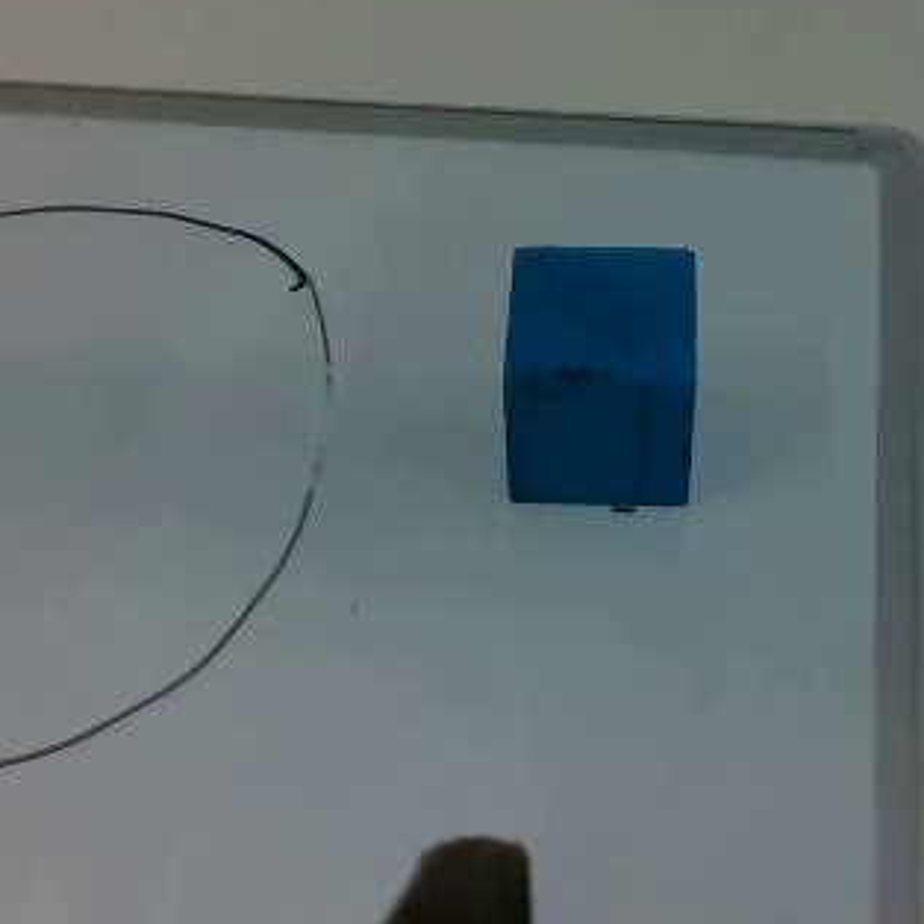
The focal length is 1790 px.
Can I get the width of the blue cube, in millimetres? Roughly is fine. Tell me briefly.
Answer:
roughly 48 millimeters
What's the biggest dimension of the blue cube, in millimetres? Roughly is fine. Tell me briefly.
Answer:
Best guess, 69 millimeters.
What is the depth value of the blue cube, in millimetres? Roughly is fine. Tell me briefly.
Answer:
Maybe 459 millimeters.
